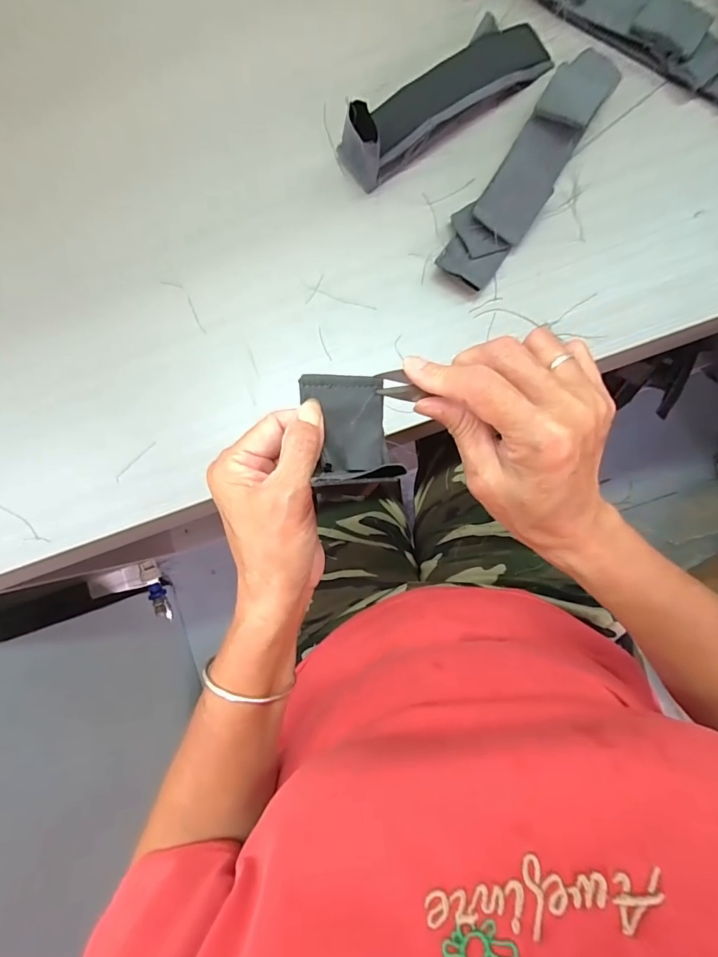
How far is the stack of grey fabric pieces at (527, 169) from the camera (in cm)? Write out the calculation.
Opposite edges: (606, 56), (449, 275)
Actual span ≈ 22.2 cm
Apparent span = sqrt((606 - 449)^2 + (275 - 56)^2) = 269 px
Focal length ≈ 440 px
Distance = focal length * actual span / apparent span = 440 * 22.2 / 269 = 36.3 cm
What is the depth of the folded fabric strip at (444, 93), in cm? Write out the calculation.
Opposite edges: (339, 161), (533, 29)
Actual span ≈ 18.9 cm
Apparent span = sqrt((533 - 339)^2 + (161 - 29)^2) = 235 px
Distance = focal length * actual span / apparent span = 440 * 18.9 / 235 = 35.4 cm
